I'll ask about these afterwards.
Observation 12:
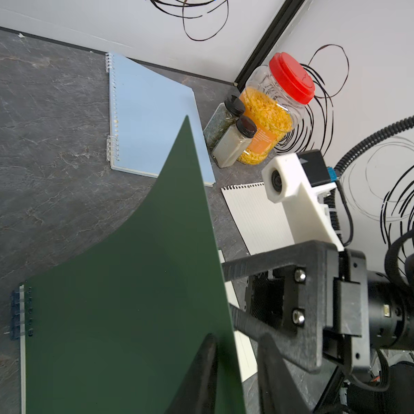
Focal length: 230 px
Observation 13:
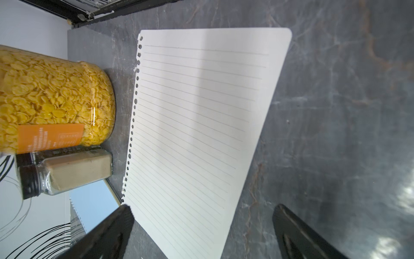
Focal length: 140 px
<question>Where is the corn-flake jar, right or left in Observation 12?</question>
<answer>Right.</answer>
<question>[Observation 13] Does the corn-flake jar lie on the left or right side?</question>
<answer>Left.</answer>
